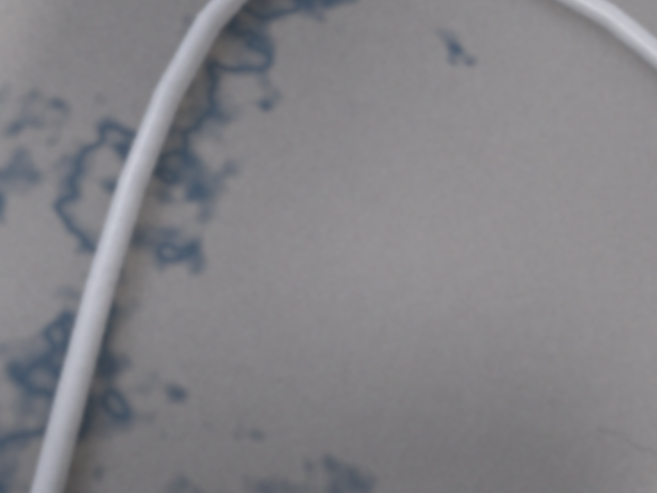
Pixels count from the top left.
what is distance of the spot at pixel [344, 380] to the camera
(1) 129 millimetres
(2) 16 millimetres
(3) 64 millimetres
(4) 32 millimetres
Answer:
1
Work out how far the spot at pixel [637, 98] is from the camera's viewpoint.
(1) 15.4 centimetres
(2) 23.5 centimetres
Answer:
1
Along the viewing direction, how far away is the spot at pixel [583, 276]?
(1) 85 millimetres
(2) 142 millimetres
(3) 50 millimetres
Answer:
2
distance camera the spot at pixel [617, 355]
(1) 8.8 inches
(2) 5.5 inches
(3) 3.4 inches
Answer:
2
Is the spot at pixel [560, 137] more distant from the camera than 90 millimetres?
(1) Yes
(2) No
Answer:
1
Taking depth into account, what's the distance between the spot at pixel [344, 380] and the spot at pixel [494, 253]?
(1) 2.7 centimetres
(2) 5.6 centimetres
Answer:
1
